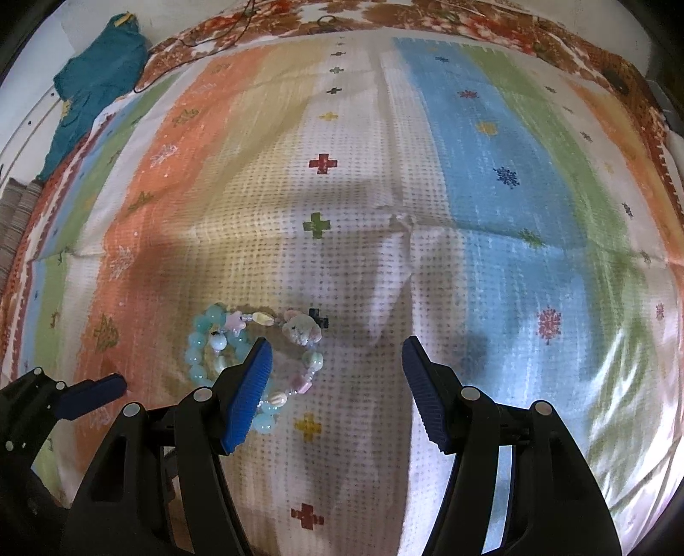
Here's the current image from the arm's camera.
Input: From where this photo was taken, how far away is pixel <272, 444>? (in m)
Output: 0.119 m
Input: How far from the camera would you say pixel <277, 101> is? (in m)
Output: 0.220 m
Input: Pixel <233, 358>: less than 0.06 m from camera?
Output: no
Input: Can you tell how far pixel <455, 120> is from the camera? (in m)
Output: 0.186 m
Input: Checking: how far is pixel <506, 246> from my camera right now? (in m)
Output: 0.137 m
